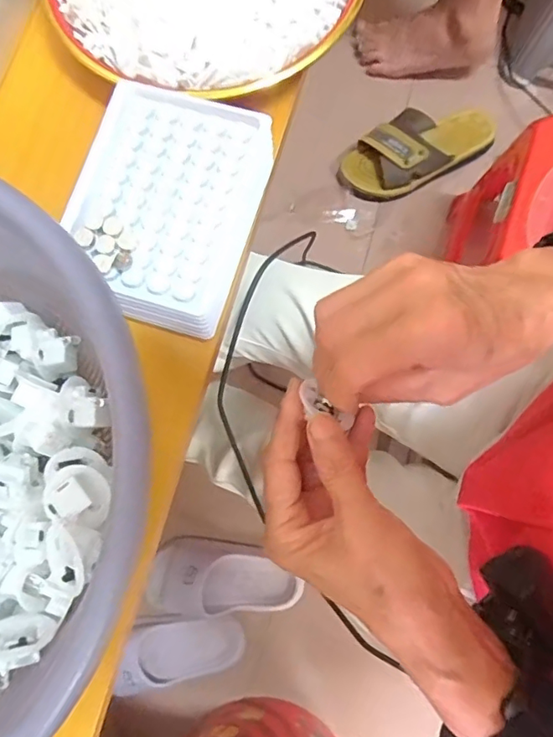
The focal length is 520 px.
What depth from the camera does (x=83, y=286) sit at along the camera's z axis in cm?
21.7

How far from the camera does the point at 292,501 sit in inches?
9.69

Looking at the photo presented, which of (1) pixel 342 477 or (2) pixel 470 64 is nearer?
(1) pixel 342 477

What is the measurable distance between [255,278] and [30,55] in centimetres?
24.6

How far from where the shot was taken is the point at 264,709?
704mm

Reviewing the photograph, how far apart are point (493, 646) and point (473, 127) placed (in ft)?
2.778

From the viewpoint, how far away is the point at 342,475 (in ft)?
0.779

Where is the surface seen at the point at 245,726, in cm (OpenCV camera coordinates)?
(-4.0, 45.1, 65.6)

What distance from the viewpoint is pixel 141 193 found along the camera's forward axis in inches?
12.08

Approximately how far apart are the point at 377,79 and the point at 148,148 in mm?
773

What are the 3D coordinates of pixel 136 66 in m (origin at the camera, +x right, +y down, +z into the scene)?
(-0.090, -0.195, 0.335)

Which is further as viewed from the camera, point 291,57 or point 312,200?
point 312,200

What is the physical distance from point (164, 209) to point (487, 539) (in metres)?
0.288

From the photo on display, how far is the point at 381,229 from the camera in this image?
2.870ft

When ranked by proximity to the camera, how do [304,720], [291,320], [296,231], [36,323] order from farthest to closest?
[296,231] → [304,720] → [291,320] → [36,323]

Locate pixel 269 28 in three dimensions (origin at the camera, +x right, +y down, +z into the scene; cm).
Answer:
(-0.5, -22.9, 34.9)

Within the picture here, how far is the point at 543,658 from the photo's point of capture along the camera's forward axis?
249 millimetres

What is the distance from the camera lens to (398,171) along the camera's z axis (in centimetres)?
84.6

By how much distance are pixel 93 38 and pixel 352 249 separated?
1.944ft

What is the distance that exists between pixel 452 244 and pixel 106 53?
26.14 inches

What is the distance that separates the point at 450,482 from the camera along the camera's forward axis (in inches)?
18.50

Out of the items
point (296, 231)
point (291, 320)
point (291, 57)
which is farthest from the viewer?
point (296, 231)

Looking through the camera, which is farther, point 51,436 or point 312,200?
point 312,200
